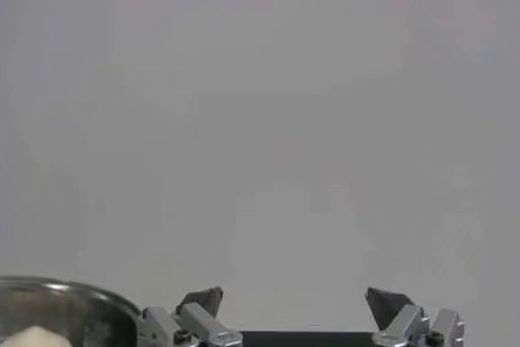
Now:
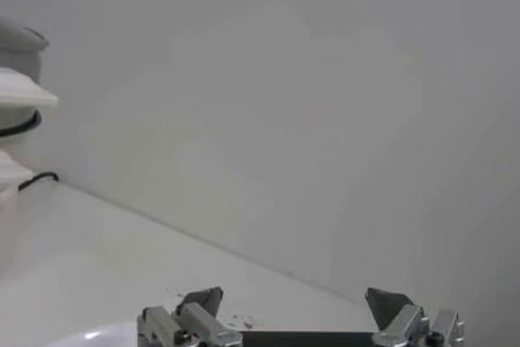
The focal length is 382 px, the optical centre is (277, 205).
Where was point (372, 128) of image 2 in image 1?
[482, 341]
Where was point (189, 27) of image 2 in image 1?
[269, 247]
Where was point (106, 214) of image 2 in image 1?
out of view
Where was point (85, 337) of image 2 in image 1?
out of view
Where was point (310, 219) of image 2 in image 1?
out of view
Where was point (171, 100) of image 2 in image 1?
[260, 317]
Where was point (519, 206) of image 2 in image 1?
out of view
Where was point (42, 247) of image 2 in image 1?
out of view
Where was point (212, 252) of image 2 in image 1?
out of view
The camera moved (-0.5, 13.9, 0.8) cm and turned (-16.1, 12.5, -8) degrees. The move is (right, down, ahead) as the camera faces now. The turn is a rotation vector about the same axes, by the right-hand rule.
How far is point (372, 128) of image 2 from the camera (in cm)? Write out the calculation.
Same point in image 1: (482, 341)
Lens distortion: small
With the camera's turn undone = (482, 341) rotated by (16.1, -12.5, 8) degrees = (365, 240)
Shift in y = 240 - 128 = 112 px
Pixels from centre = 240 - 205 = 35 px
Depth = (focal length * move down - pixels from centre * move ahead) / shift = (382 * 13.9 - 35 * 0.8) / 112 = (5309.8 - 28) / 112 = 5281.8 / 112 = 47.2 cm
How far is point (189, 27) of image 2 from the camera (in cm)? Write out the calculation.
Same point in image 1: (269, 247)
Lens distortion: small
With the camera's turn undone = (269, 247) rotated by (16.1, -12.5, 8) degrees = (185, 131)
Shift in y = 131 - 27 = 104 px
Pixels from centre = 131 - 205 = -74 px
Depth = (focal length * move down - pixels from centre * move ahead) / shift = (382 * 13.9 - (-74) * 0.8) / 104 = (5309.8 - (-59.2)) / 104 = 5369 / 104 = 51.6 cm
